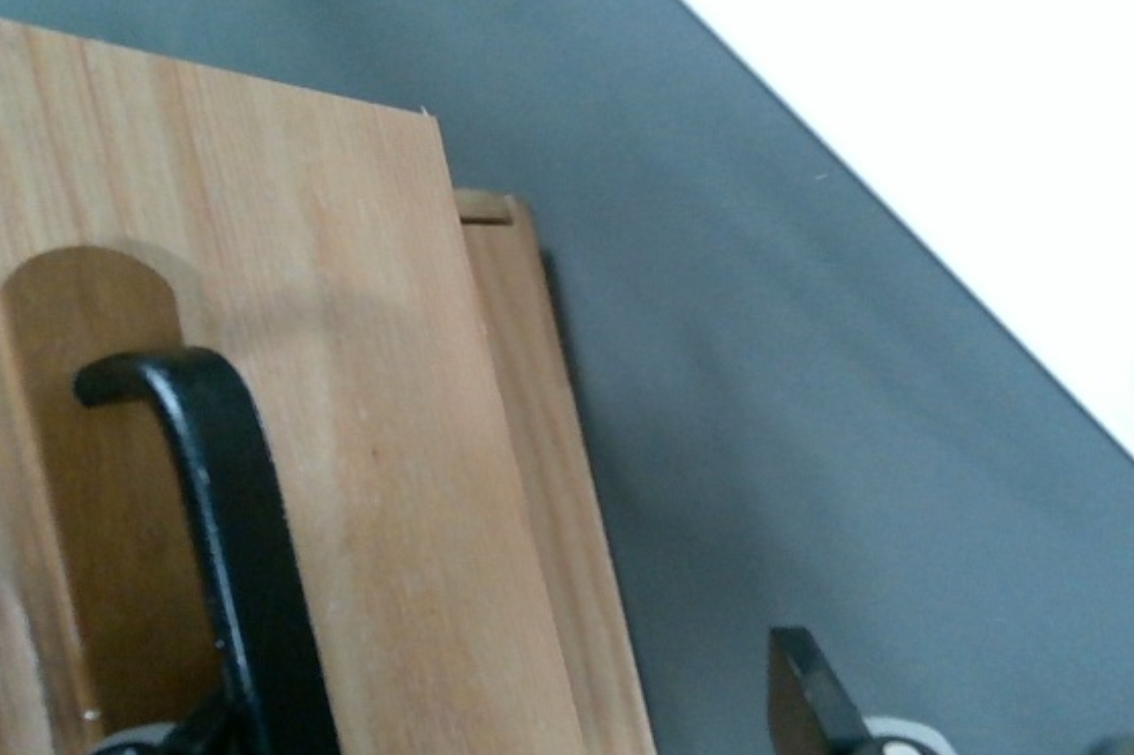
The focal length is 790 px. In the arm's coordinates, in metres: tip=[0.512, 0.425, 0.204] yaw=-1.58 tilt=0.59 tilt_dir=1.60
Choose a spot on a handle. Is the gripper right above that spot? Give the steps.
Handle: pixel (243, 536)
Spot straight below the gripper: (530, 642)
Error right in the picture ≈ -0.012 m
Error up in the picture ≈ 0.036 m
Picture right, in the arm's axes = (cos(yaw), sin(yaw)) = (cos(-1.58), sin(-1.58)) = (-0.009, -1.000)
Picture up, in the arm's axes = (-sin(yaw), cos(yaw)) = (1.000, -0.009)
Move = error right × picture right + error up × picture up = -0.012 × (-0.009, -1.000) + 0.036 × (1.000, -0.009) = (0.036, 0.012) m
Target = tip + move = (0.512, 0.425) + (0.036, 0.012) = (0.548, 0.437) m
Length of the move = √(0.036² + 0.012²) = 0.038 m
Lined up (within 0.02 m)? 0.038 ≥ 0.02, so no
